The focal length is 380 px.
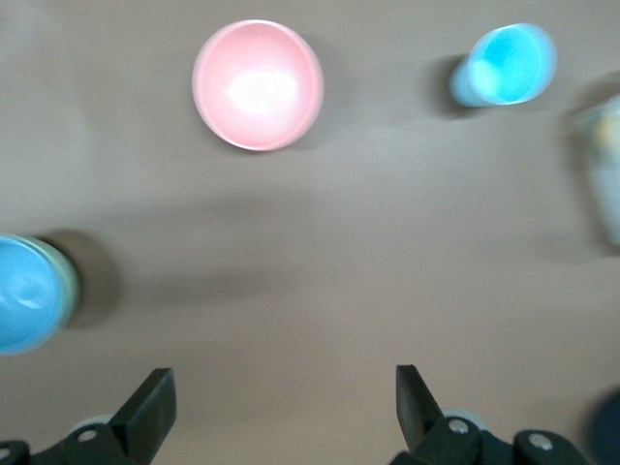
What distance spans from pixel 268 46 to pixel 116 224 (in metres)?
0.295

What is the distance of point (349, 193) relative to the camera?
0.481m

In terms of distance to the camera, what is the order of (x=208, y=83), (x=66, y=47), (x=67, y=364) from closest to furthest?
(x=208, y=83)
(x=66, y=47)
(x=67, y=364)

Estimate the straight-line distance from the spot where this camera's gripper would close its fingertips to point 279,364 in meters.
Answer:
0.378

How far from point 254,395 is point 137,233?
27.5 cm

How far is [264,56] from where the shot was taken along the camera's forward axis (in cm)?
43.2

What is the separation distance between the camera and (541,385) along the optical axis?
527mm

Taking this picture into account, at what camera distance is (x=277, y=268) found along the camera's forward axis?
49.8 centimetres

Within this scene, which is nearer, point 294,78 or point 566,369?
point 294,78

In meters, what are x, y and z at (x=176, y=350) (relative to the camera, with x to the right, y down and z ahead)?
(-0.188, 0.161, 0.516)

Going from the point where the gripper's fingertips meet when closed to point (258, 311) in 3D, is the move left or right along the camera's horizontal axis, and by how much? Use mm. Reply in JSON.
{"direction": "left", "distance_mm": 63}

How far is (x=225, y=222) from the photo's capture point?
1.599ft

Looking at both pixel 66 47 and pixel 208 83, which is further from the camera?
pixel 66 47

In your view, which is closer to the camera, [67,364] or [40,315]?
[40,315]

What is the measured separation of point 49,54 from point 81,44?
0.137 feet

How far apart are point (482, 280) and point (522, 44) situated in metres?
0.286

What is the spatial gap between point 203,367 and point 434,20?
540mm

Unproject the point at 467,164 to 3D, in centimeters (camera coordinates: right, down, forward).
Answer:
(19.8, -8.9, 47.7)

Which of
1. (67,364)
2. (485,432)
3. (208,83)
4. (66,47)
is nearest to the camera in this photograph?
(485,432)

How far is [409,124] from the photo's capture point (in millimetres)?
468

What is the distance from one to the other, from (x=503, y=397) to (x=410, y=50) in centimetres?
48.8

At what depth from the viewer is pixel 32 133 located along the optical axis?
0.467 metres

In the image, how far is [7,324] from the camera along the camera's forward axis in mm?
471

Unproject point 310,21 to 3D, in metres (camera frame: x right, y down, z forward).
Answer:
(-0.002, -0.255, 0.448)

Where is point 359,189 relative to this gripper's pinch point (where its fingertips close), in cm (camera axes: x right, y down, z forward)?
(7.2, -11.7, 31.7)

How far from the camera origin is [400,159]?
1.559 ft

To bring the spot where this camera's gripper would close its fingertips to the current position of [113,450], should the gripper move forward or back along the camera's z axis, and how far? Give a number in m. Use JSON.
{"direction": "back", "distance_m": 0.069}
